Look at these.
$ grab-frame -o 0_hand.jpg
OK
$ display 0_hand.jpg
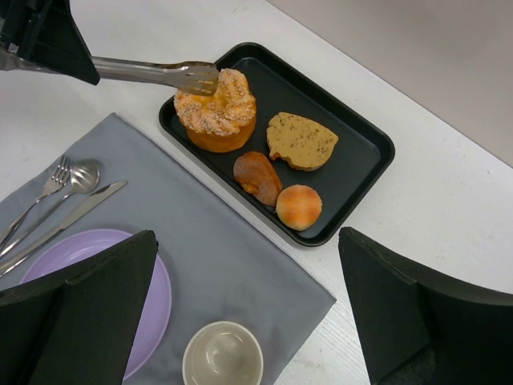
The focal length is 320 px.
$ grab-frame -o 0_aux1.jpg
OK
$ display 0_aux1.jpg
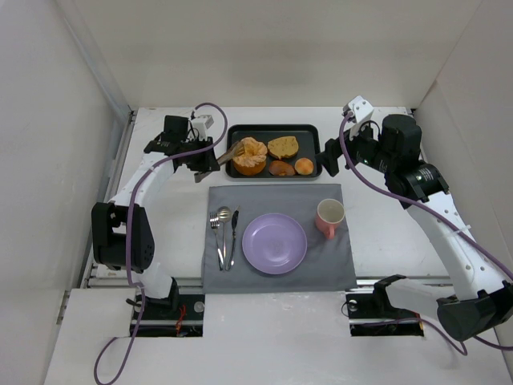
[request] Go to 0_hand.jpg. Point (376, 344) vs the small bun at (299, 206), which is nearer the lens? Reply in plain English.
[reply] Between point (376, 344) and the small bun at (299, 206), the one more in the foreground is point (376, 344).
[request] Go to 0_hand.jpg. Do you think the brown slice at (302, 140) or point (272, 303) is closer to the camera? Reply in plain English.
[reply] Comparing the brown slice at (302, 140) and point (272, 303), the smaller distance from the camera belongs to point (272, 303).
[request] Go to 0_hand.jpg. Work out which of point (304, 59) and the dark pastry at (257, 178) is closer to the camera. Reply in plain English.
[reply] Weighing point (304, 59) against the dark pastry at (257, 178) for camera distance, the nearer is the dark pastry at (257, 178).
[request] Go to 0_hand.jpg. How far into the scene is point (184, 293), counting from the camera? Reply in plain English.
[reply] As far as I can tell, point (184, 293) is 43 cm from the camera.
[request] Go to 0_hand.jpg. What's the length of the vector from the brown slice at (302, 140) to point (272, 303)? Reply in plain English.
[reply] The distance of the brown slice at (302, 140) from point (272, 303) is about 25 cm.
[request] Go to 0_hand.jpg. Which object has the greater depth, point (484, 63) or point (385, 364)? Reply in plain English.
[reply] Checking point (484, 63) against point (385, 364), the farther from the camera turns out to be point (484, 63).
